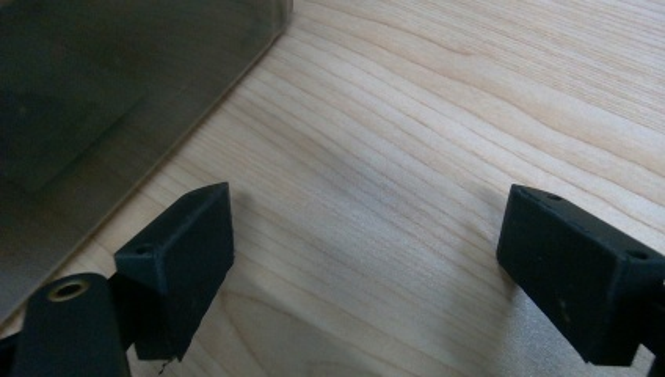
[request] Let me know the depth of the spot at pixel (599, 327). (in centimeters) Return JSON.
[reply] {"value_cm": 6.2}
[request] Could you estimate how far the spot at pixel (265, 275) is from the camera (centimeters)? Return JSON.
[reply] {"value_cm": 9.9}
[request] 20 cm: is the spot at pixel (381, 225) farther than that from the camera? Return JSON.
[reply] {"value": false}
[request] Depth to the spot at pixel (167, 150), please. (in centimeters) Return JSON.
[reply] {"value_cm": 11.6}
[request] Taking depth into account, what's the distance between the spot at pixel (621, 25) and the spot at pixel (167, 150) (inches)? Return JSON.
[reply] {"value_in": 7.6}
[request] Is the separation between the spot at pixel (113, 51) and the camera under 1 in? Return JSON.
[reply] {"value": false}
